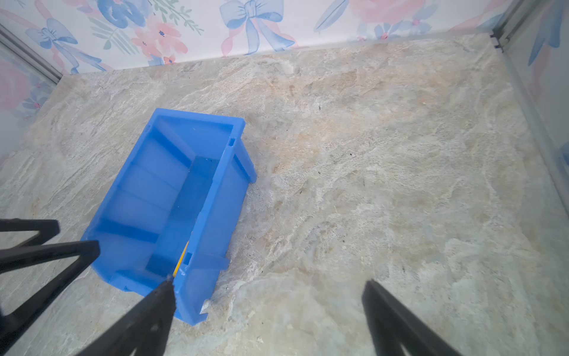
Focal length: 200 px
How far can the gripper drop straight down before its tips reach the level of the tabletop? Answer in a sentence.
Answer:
The drop is 0.206 m.
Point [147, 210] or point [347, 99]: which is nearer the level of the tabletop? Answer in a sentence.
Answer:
Point [347, 99] is lower.
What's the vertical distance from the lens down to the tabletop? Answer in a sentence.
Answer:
The camera is at 0.311 m.
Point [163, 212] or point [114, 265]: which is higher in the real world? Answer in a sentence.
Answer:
It's point [114, 265].
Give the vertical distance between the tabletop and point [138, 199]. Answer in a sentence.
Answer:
It's 0.074 m up.
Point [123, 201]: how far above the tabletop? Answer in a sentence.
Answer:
Its height is 0.094 m.
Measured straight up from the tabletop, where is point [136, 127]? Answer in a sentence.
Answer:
Its height is 0.000 m.
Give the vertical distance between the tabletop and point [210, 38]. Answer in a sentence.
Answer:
Its height is 0.029 m.
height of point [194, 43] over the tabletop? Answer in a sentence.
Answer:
It's 0.024 m up.
